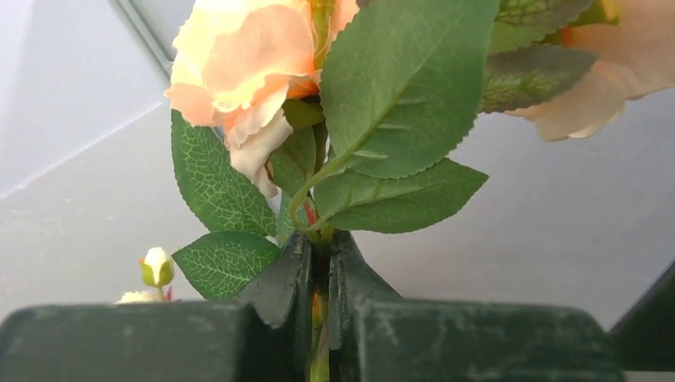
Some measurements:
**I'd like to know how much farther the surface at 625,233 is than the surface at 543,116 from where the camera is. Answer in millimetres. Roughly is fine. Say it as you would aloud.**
Three hundred ninety-three millimetres.

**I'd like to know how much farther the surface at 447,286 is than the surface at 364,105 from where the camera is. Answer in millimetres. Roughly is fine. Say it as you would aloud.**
Six hundred twenty-five millimetres.

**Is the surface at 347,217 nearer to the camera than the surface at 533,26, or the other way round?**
The surface at 533,26.

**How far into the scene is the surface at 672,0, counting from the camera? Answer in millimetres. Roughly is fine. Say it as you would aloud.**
Seventy-four millimetres.

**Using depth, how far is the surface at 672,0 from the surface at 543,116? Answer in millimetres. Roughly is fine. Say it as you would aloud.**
Twenty-nine millimetres.

